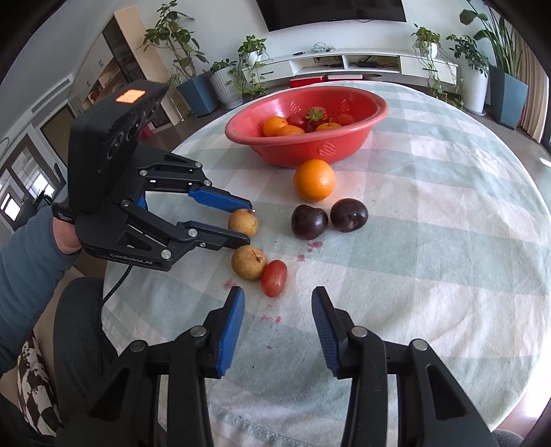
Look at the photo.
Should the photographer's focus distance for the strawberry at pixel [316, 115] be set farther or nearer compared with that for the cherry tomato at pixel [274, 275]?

Farther

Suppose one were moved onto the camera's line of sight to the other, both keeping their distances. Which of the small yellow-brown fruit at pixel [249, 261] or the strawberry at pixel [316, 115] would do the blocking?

The small yellow-brown fruit

